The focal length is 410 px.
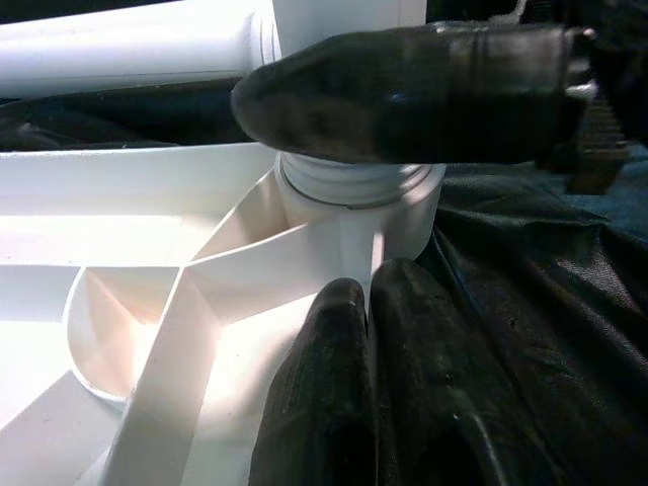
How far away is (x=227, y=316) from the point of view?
0.145m

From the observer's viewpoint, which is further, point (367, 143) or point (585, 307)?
point (585, 307)

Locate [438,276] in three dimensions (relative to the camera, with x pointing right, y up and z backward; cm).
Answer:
(3.6, -1.1, -13.1)

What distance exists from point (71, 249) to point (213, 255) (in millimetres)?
104

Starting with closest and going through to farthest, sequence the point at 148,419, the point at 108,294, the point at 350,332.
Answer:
1. the point at 350,332
2. the point at 148,419
3. the point at 108,294

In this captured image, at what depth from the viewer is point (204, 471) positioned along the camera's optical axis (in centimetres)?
11.4

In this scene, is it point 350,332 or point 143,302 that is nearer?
point 350,332

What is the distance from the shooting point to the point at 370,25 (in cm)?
8.5

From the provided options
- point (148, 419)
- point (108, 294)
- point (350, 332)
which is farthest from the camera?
point (108, 294)

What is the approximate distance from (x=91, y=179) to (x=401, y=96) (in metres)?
0.135

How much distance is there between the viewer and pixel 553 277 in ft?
0.408

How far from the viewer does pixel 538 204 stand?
0.147 meters

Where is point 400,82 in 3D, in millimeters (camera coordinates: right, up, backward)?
(14, 30, -76)

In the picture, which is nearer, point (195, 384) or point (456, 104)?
point (456, 104)

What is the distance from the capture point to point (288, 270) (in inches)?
5.36

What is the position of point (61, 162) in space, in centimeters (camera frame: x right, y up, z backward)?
(-10.1, 3.1, -15.5)

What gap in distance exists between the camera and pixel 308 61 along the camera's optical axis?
0.267 feet

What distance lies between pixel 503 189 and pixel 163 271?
122 millimetres

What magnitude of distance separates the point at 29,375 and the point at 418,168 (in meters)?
0.147

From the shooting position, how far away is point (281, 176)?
13.4 centimetres

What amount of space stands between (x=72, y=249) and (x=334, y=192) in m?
0.136

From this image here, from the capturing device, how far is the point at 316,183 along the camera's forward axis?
0.125 m

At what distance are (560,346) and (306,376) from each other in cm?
8.8
